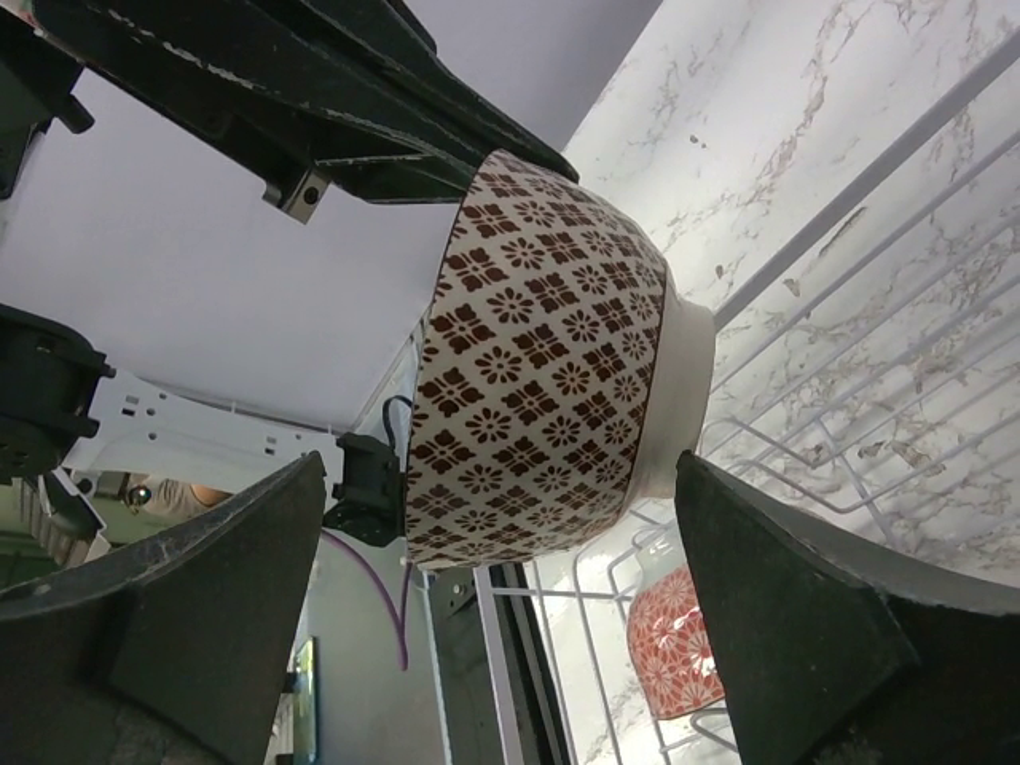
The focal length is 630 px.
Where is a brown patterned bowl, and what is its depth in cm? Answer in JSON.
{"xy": [564, 375], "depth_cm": 12.8}
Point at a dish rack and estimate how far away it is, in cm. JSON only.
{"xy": [866, 399], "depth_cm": 32.4}
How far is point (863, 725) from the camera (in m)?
0.073
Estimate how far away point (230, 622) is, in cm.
9.8
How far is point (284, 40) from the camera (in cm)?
15.3
